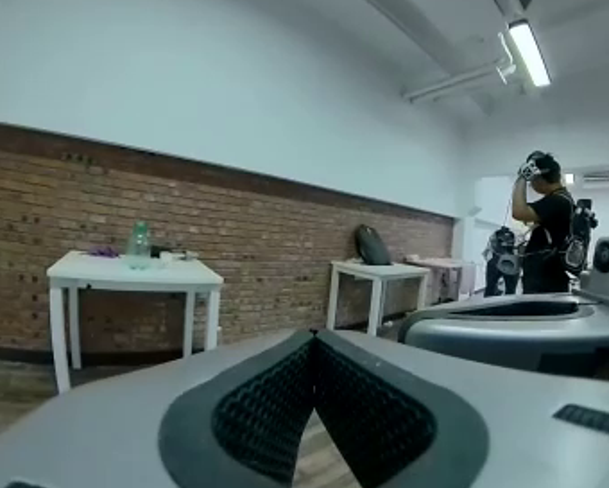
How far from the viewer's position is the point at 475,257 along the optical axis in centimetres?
403.9

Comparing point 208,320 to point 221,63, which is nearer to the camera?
point 208,320

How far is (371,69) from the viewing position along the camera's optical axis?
2525mm

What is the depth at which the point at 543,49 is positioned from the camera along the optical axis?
2.106m

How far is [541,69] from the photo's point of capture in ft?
6.191

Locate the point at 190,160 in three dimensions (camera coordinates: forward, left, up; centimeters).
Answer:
(176.4, 80.5, 56.9)

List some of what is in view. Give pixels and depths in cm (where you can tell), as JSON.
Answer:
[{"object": "white table", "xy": [135, 268], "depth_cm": 125.5}, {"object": "brick wall", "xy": [9, 223]}]

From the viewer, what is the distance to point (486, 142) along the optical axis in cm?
361.0

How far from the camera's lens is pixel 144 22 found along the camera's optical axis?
127.7cm

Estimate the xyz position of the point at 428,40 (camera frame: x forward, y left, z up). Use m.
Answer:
(2.325, -1.397, 2.211)

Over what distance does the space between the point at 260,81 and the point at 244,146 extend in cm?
54.9

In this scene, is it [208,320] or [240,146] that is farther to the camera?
[240,146]

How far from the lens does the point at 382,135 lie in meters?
2.714

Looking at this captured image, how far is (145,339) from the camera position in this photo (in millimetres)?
1725

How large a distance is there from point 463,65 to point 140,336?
4.331 m

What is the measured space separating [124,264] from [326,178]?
5.498 ft

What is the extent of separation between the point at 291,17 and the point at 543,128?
12.237 ft

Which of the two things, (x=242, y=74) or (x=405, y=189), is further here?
(x=405, y=189)
